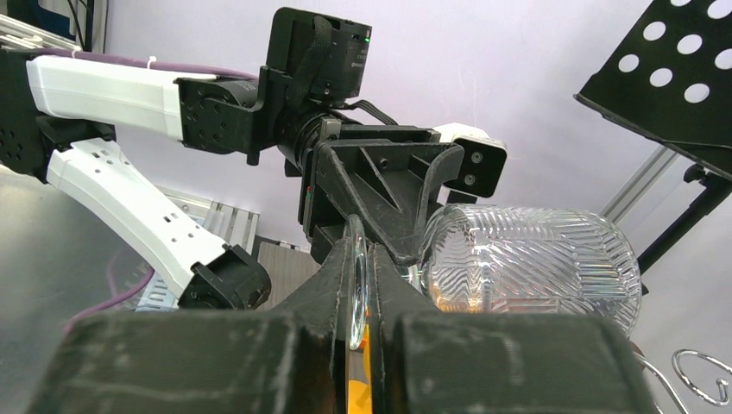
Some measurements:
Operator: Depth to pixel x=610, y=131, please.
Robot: That's 73.1 centimetres.
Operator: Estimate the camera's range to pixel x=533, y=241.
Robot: It's about 14.7 centimetres away.
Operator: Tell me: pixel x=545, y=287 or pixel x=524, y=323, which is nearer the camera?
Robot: pixel x=524, y=323
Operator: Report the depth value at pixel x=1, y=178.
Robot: I'd estimate 54.5 centimetres.
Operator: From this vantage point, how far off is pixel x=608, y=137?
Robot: Roughly 73.8 centimetres.
